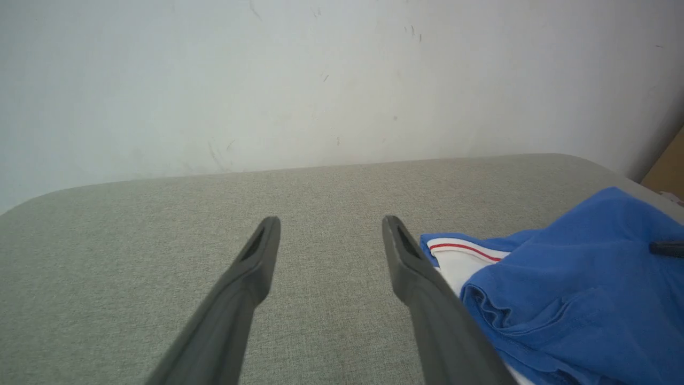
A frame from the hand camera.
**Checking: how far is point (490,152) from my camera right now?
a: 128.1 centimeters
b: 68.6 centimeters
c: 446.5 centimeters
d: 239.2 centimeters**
b: 68.6 centimeters

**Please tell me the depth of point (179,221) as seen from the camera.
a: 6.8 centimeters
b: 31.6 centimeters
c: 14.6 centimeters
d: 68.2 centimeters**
b: 31.6 centimeters

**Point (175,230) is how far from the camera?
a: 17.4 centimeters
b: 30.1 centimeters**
b: 30.1 centimeters

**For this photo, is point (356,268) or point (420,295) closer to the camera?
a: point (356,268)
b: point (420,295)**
b: point (420,295)

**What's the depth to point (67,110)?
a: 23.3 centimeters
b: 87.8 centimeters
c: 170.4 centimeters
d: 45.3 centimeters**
d: 45.3 centimeters

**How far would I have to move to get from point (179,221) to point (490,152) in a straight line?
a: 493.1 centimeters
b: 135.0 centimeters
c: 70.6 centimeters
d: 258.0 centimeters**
c: 70.6 centimeters

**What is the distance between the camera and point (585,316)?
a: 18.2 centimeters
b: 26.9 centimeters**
a: 18.2 centimeters

